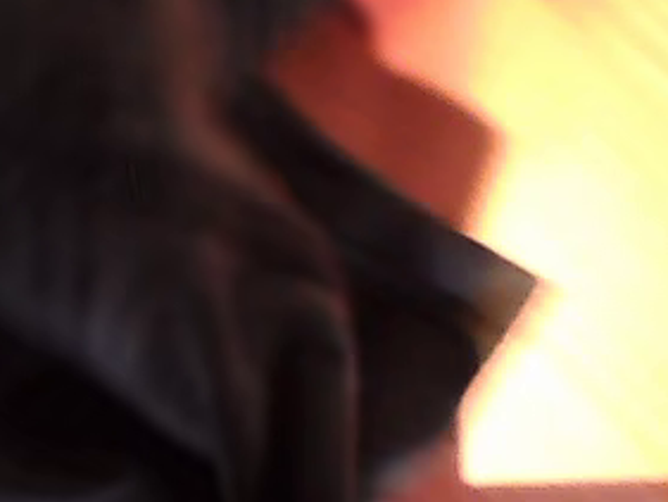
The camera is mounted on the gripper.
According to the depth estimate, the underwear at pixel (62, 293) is 0.154m from the camera.
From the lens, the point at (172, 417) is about 0.142m away.
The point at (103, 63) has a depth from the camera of 0.157m.
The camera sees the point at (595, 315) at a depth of 0.182m.
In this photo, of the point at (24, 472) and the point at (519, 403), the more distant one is the point at (519, 403).
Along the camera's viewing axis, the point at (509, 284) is 0.171m out.
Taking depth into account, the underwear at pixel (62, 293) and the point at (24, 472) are 0.026m apart.
